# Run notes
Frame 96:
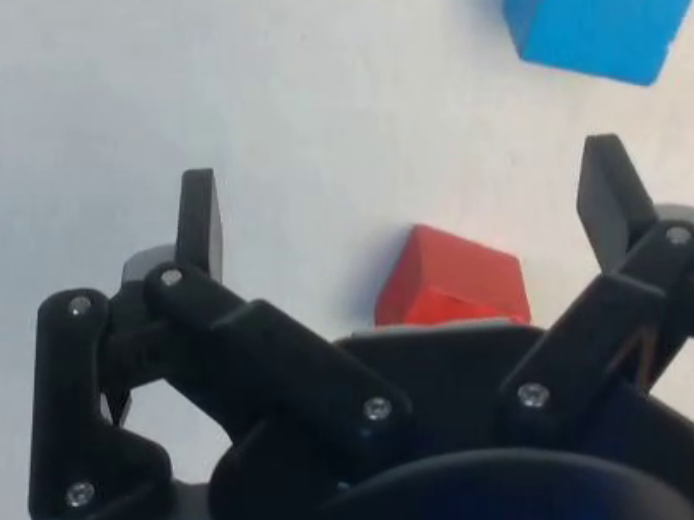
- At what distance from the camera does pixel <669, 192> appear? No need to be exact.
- 455 millimeters.
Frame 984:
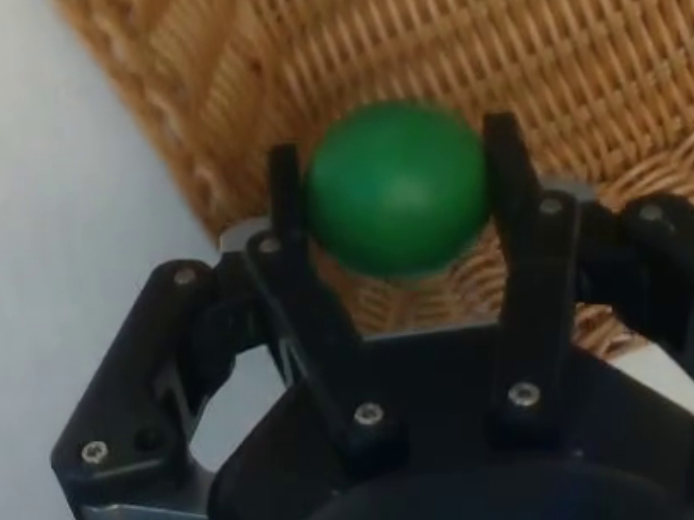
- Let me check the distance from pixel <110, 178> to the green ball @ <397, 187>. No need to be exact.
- 187 millimeters.
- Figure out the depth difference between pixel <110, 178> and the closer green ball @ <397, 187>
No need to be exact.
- 162 millimeters.
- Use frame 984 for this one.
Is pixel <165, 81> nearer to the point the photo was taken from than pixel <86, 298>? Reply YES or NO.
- YES.
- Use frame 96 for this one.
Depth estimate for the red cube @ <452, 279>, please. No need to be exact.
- 436 millimeters.
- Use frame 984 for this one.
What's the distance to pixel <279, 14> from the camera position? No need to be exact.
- 322 millimeters.
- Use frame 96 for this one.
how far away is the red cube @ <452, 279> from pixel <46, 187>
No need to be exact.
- 181 millimeters.
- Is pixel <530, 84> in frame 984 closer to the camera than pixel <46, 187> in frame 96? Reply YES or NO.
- YES.
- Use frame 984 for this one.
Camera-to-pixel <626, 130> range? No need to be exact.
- 354 millimeters.
